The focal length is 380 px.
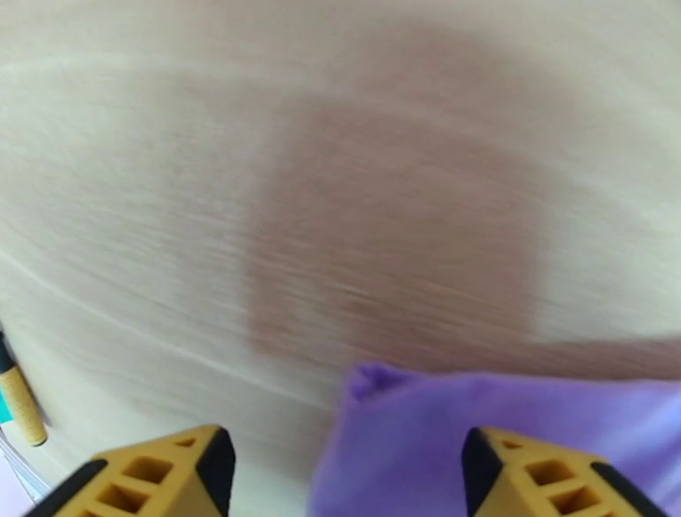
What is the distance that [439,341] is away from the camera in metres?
0.10

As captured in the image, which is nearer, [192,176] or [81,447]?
[192,176]

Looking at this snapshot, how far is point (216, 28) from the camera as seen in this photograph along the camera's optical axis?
3.27 inches

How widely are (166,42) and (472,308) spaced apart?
11.6cm

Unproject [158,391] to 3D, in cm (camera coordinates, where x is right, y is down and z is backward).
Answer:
(-7.2, 5.2, -12.7)

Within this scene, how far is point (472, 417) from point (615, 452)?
69 millimetres

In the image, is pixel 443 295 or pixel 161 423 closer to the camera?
pixel 443 295

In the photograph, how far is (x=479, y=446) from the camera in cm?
8.0

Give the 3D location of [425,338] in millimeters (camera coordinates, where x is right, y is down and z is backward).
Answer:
(23, 22, -100)

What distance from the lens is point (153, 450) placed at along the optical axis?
0.07m

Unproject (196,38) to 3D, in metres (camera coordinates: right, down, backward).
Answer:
(-0.041, -0.062, -0.085)

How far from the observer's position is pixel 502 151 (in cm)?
8.1

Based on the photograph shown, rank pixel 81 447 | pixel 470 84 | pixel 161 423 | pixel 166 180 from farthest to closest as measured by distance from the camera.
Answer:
pixel 81 447, pixel 161 423, pixel 166 180, pixel 470 84

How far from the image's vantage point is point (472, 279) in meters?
0.09

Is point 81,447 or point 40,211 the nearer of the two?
point 40,211

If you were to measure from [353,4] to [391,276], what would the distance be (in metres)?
0.07

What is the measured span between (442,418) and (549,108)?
3.71 inches

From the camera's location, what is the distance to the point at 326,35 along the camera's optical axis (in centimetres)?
8.0

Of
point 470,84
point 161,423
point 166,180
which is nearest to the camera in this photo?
point 470,84

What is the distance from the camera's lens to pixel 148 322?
117 mm

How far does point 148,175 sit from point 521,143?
10.4cm

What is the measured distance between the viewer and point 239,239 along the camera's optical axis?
0.330 ft

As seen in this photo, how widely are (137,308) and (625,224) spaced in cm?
15.7
